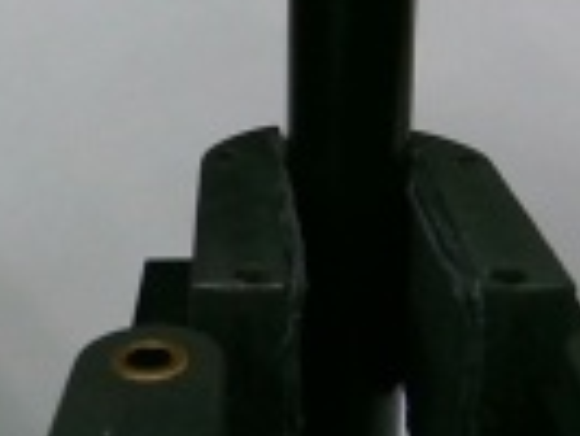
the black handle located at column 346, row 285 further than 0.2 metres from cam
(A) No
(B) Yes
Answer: A
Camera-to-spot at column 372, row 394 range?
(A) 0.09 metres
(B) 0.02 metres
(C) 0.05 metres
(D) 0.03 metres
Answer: A
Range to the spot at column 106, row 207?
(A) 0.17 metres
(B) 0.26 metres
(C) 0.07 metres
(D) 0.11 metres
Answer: B
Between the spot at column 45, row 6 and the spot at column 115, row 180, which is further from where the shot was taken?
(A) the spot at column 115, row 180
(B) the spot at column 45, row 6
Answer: B
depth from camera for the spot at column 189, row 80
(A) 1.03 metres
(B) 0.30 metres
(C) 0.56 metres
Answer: B
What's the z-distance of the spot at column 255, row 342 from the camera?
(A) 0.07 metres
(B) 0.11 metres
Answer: A
